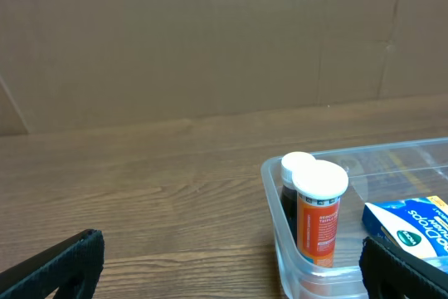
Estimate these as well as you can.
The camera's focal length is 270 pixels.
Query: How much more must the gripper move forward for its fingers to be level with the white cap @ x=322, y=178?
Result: The gripper's remaining advance to be level with the white cap @ x=322, y=178 is 71 mm.
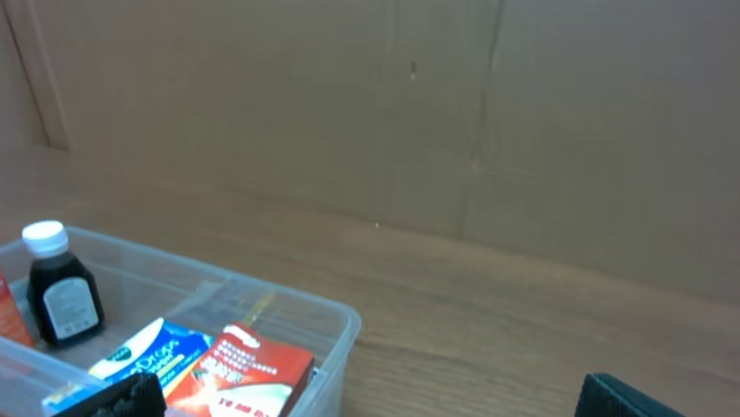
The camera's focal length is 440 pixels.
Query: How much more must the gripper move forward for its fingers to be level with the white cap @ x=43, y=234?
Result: The gripper's remaining advance to be level with the white cap @ x=43, y=234 is 259 mm.
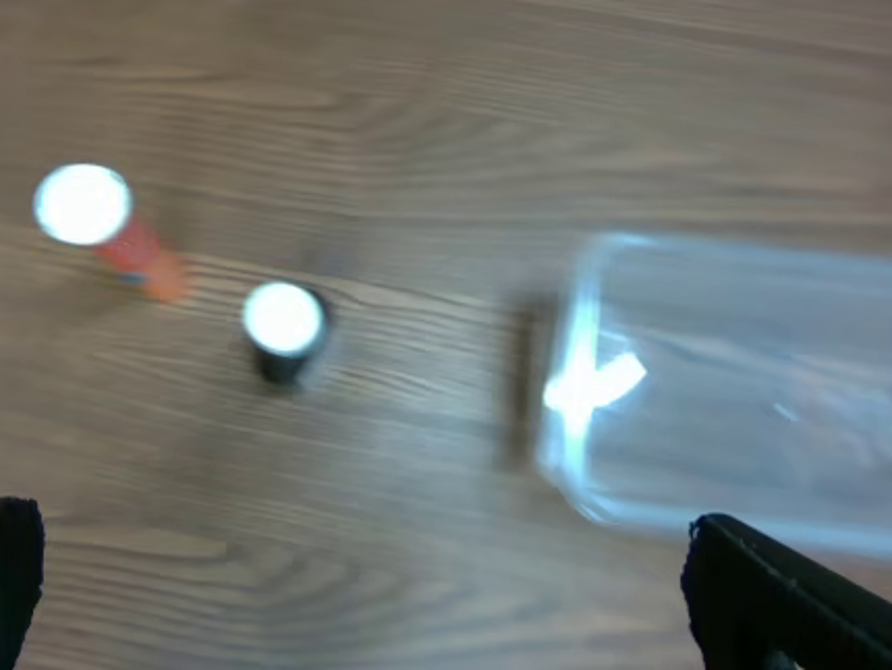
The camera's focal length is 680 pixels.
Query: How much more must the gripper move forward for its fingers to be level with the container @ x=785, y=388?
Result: The gripper's remaining advance to be level with the container @ x=785, y=388 is 263 mm.
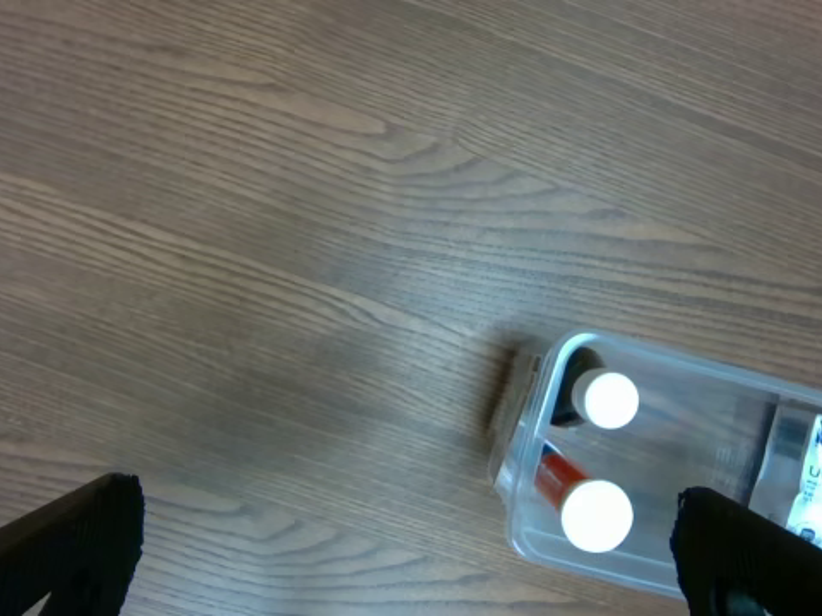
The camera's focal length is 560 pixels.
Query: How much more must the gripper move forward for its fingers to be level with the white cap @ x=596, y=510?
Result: The gripper's remaining advance to be level with the white cap @ x=596, y=510 is 123 mm.
